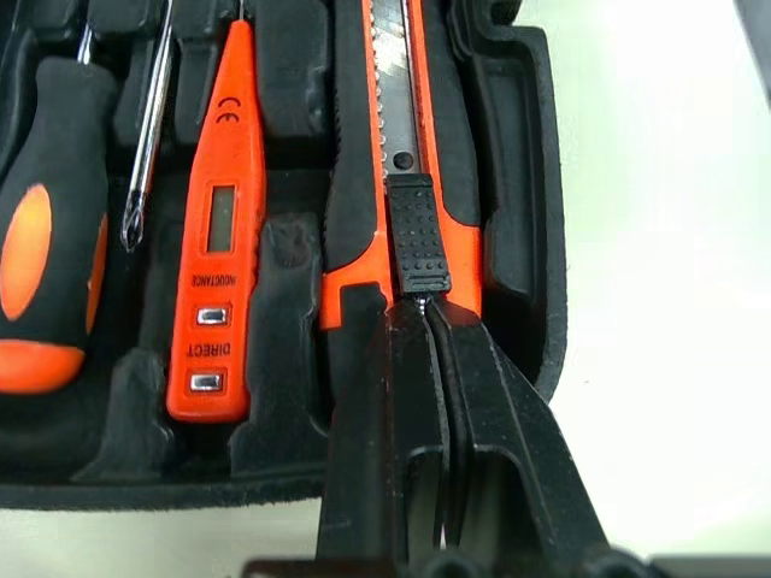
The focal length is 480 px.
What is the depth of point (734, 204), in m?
0.136
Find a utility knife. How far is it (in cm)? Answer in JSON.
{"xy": [405, 143], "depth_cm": 11.5}
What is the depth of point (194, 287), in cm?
10.2
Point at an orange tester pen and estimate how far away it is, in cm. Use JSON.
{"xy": [216, 240], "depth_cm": 10.5}
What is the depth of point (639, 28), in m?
0.155
